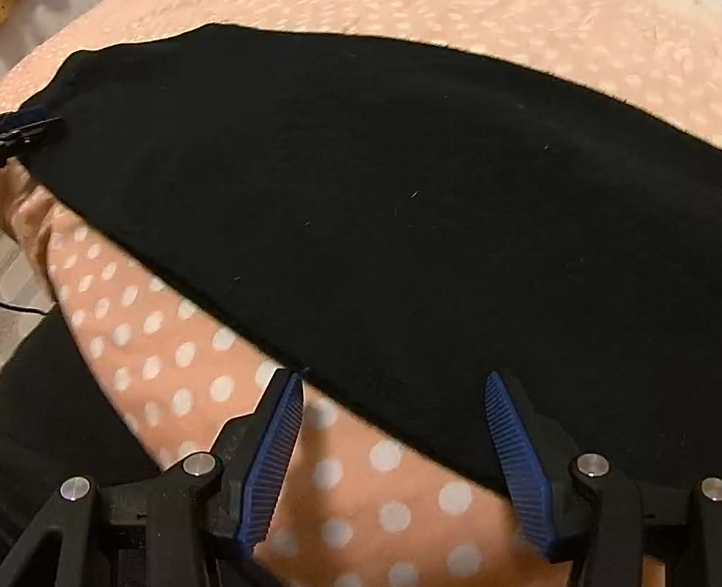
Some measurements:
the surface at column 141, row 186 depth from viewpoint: 212 mm
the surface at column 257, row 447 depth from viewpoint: 87 mm
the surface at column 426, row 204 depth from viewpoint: 164 mm
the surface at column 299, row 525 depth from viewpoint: 130 mm
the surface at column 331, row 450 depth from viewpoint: 140 mm
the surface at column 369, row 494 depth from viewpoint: 130 mm
